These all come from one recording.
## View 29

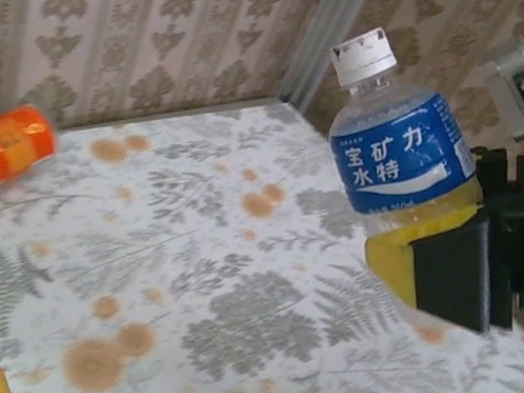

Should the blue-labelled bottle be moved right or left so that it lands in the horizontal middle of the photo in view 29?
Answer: Left
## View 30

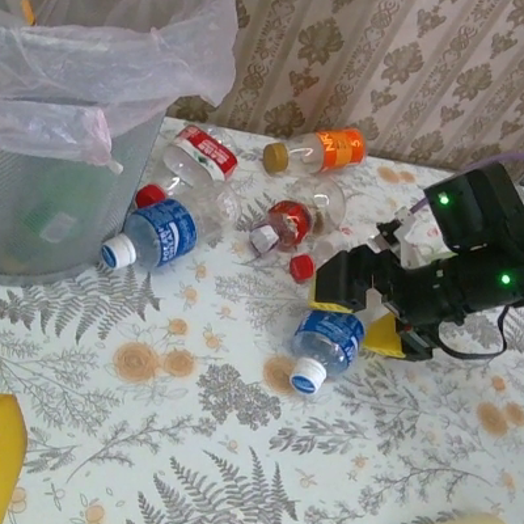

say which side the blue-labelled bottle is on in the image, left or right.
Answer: Left
